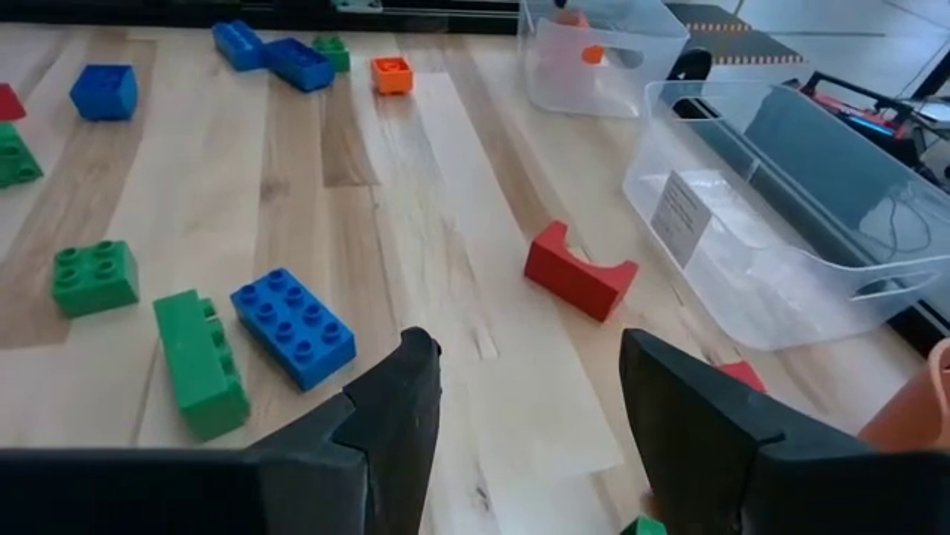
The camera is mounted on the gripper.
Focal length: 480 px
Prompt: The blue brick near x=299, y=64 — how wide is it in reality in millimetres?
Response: 37 mm, roughly.

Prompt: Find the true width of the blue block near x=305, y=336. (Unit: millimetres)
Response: roughly 34 mm

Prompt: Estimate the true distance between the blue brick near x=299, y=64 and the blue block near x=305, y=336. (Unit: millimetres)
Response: About 304 mm, straight-line.

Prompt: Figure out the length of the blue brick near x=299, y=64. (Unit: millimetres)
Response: close to 71 mm

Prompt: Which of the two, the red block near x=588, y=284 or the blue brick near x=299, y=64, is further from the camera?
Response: The blue brick is the farther one.

